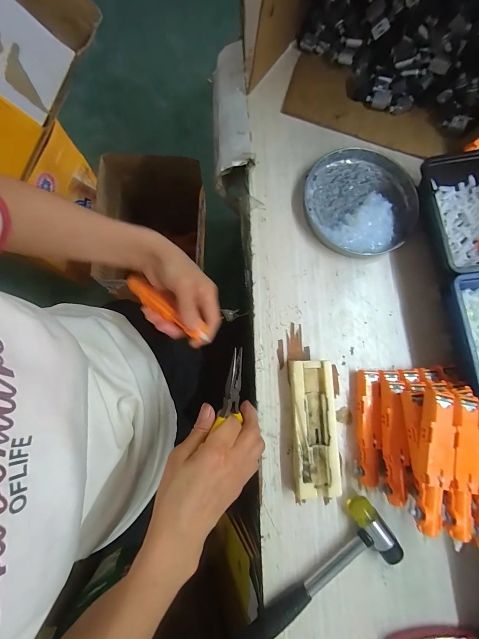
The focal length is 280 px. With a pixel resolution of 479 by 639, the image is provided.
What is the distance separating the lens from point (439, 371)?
12.70 inches

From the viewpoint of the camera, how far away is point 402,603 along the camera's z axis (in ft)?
0.96

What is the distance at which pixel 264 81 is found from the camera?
0.39 metres

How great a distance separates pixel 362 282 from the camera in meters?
0.35

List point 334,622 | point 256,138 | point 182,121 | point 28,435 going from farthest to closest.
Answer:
point 182,121, point 256,138, point 334,622, point 28,435

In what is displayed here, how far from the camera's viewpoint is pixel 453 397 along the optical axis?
0.860ft

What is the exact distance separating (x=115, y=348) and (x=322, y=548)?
12.52 inches

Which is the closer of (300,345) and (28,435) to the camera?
(28,435)

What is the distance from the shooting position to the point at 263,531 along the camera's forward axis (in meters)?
0.30

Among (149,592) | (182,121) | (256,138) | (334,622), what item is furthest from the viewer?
(182,121)

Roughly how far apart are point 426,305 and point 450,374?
0.285 feet

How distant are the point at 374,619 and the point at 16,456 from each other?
0.37 m

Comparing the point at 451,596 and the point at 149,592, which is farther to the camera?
the point at 451,596

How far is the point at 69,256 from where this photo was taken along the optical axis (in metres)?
0.30

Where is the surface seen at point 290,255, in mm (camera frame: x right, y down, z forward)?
(65, -81, 359)

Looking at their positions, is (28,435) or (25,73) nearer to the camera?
(28,435)

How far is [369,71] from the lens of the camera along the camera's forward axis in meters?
0.39

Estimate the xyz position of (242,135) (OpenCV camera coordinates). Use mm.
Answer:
(4, -248, 382)

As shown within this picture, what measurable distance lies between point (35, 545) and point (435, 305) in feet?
1.47

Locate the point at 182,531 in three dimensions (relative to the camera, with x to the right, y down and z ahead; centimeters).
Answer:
(-4.5, 16.6, 22.2)

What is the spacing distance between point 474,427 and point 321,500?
16.8cm

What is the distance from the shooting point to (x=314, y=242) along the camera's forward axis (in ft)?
1.20
